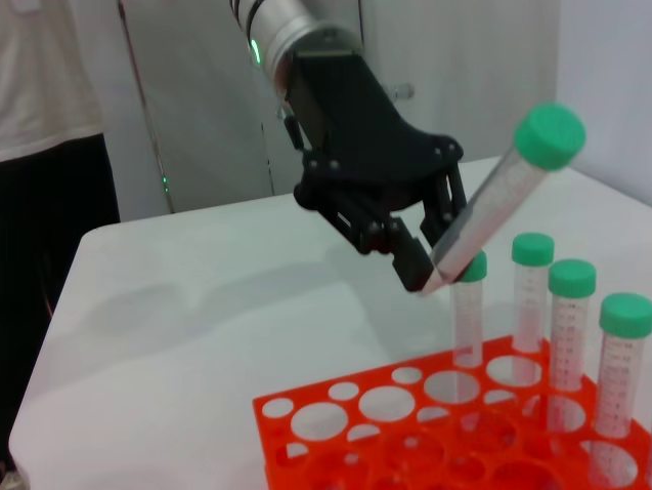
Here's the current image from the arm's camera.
Query: camera to the rack at pixel x=336, y=419 distance pls
Options: 14 centimeters | 29 centimeters | 41 centimeters | 21 centimeters
Result: 41 centimeters
Query: Work out whether the spot at x=208, y=149 or the spot at x=542, y=24 is the more distant one.
Options: the spot at x=208, y=149 | the spot at x=542, y=24
Result: the spot at x=208, y=149
Query: How far apart, point to point, are the rack at pixel x=336, y=419 and the spot at x=575, y=170?
Options: 56 centimeters | 83 centimeters
Result: 56 centimeters
Query: How far from the camera would you say the spot at x=575, y=170 is?
Options: 143 centimeters | 82 centimeters
Result: 82 centimeters
Query: Tell me if the spot at x=227, y=44 is nearer to the camera than 100 centimeters.
Options: No | Yes
Result: No
Query: What's the camera depth reading for the spot at x=597, y=43?
Options: 12 centimeters | 21 centimeters | 39 centimeters | 72 centimeters
Result: 72 centimeters
Query: Of the spot at x=574, y=38 and the spot at x=216, y=440, which one is farther from the camera?
Options: the spot at x=216, y=440 | the spot at x=574, y=38
Result: the spot at x=574, y=38
